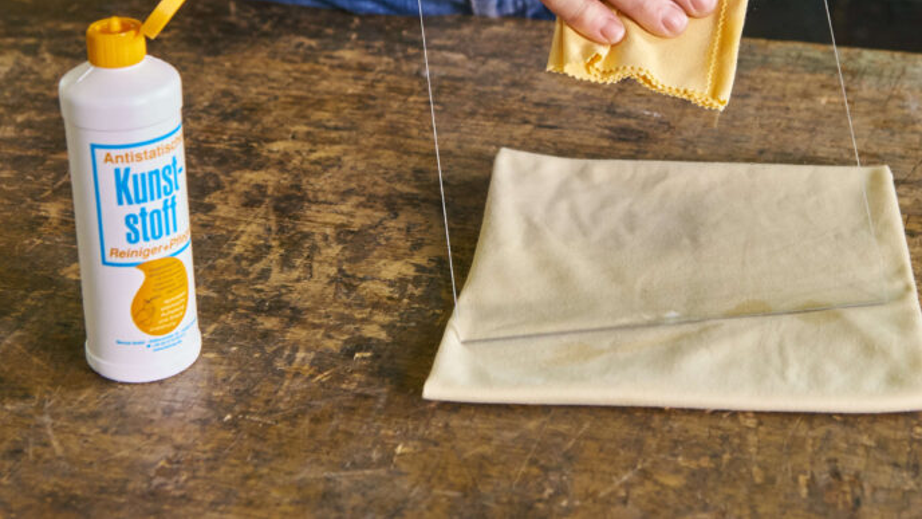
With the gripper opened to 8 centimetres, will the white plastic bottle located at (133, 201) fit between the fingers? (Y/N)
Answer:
Y
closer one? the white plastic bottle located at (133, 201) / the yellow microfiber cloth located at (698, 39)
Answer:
The white plastic bottle
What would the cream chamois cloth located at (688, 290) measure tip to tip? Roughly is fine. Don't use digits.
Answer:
Twenty-six centimetres
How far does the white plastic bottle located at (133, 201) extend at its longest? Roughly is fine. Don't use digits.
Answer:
Eighteen centimetres
